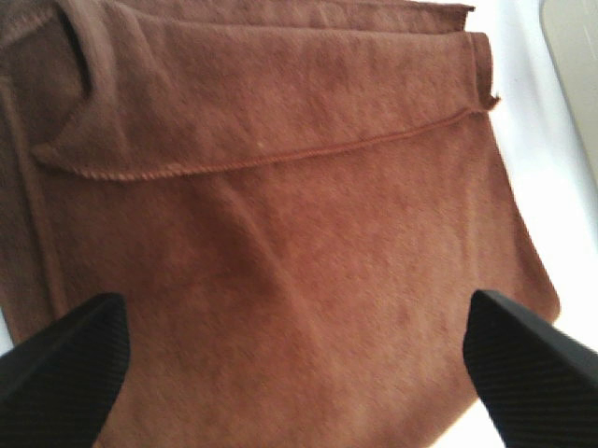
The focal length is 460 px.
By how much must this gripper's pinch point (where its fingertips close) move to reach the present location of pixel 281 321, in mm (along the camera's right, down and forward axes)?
(-7, 24, 98)

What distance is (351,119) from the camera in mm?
273

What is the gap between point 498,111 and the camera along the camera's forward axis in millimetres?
387

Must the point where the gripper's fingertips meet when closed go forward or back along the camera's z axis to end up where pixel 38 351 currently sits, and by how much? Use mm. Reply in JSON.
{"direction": "back", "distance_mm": 34}

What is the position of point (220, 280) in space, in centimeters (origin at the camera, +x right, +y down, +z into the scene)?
(-3.4, 3.4, 20.1)

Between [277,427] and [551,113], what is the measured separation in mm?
404

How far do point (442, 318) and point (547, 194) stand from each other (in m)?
0.201

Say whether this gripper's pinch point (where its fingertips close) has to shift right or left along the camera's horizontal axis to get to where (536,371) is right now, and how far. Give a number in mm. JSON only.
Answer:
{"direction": "right", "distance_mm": 47}

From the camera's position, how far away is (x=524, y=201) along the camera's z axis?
15.49 inches

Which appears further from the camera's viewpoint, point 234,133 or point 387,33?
point 387,33

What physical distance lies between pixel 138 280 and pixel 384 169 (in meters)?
0.164

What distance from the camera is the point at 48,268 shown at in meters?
0.159

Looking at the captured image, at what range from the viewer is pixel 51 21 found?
0.564 feet

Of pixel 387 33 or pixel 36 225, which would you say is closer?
pixel 36 225

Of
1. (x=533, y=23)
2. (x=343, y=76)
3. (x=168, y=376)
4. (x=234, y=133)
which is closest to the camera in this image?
(x=168, y=376)

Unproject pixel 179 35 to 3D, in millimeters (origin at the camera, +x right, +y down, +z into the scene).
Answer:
(-53, -76, 208)

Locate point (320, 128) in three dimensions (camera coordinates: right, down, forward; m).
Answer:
(0.013, -0.042, 0.255)

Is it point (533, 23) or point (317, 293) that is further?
point (533, 23)

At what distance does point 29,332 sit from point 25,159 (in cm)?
5.9

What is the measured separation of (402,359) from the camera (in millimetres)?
268

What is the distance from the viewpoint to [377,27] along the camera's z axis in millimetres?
296

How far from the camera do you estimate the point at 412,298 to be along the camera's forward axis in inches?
11.11

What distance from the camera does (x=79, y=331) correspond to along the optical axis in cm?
9.5

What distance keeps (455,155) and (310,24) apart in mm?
148

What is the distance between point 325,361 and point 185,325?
0.079 metres

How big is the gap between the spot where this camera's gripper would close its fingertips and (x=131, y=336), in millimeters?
84

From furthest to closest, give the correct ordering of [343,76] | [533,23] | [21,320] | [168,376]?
[533,23] > [343,76] > [168,376] > [21,320]
